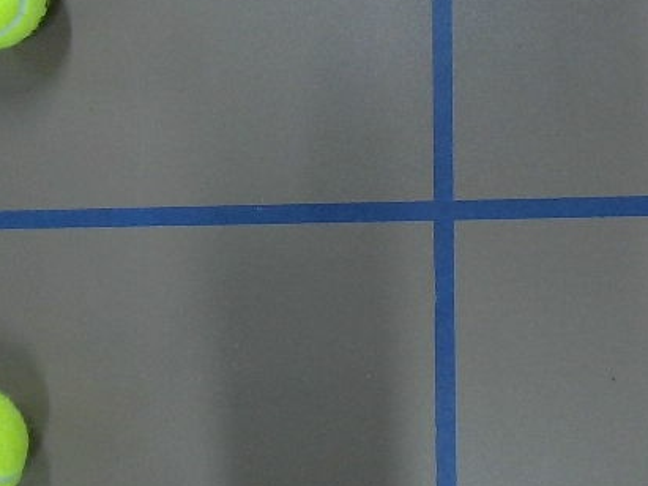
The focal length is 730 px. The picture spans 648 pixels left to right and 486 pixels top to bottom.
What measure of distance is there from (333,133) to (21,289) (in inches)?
7.39

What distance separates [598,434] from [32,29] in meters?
0.35

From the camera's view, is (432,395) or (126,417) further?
(126,417)

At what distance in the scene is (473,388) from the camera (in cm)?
35.9

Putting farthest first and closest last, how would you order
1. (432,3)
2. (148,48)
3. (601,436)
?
(148,48)
(432,3)
(601,436)

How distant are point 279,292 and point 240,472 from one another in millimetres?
94

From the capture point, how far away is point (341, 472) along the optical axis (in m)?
0.37

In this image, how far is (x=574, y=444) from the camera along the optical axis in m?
0.35

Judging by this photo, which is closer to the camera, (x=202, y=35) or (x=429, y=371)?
(x=429, y=371)

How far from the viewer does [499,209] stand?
0.36 metres

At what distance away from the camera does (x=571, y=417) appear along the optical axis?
1.146 feet

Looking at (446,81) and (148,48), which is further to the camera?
(148,48)

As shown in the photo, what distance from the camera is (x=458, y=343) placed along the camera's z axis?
36.2 centimetres

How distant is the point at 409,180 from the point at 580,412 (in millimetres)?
143

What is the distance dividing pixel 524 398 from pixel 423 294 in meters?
0.07

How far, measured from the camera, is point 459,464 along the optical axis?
35.9cm

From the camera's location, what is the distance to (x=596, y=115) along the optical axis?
1.158 ft

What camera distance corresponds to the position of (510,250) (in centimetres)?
35.9

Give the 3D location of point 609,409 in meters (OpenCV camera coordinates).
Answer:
(0.140, 0.082, 0.346)

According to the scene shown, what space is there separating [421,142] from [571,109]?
77mm

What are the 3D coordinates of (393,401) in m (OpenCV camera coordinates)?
(0.035, 0.080, 0.366)

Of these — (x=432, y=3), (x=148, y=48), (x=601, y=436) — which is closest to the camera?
(x=601, y=436)

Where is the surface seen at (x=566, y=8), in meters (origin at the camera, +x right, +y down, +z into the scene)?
(0.123, -0.119, 0.358)
